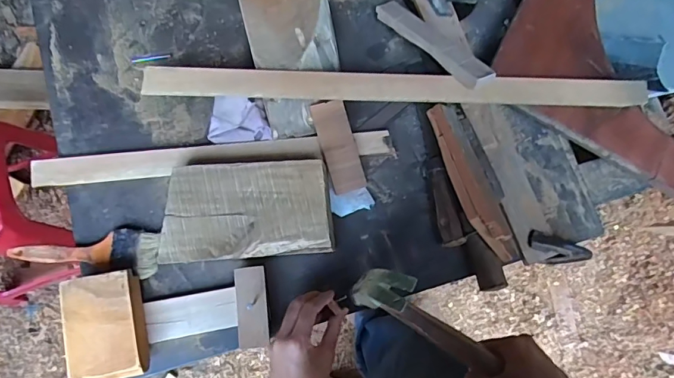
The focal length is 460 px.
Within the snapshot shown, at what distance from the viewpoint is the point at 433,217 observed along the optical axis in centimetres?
59.1

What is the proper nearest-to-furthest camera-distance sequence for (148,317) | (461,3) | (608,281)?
(148,317) < (461,3) < (608,281)

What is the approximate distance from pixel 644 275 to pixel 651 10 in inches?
28.97

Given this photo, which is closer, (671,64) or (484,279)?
(484,279)

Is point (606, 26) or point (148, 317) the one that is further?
point (606, 26)

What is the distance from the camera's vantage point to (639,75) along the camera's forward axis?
2.163 feet

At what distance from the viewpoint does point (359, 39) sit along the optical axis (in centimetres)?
64.4

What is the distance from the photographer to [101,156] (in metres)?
0.566

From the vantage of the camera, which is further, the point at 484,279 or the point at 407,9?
the point at 407,9

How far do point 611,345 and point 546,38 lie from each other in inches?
35.60

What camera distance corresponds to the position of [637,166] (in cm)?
60.1

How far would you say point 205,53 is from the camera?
61.6cm

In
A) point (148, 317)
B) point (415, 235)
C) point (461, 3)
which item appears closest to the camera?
point (148, 317)

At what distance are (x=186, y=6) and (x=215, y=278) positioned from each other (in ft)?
1.202

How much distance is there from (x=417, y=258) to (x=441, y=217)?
6.1cm

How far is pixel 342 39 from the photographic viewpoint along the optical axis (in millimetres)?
645

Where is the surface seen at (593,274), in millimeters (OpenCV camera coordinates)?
(664, 221, 1194)

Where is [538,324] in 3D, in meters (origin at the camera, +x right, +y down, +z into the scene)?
(0.527, 0.356, 1.205)

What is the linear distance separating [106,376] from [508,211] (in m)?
0.506

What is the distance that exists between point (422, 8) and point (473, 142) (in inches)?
8.23

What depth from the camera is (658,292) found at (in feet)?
3.688

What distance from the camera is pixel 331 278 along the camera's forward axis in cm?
56.8

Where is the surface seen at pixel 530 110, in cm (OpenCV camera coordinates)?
(25.4, -10.4, 60.7)
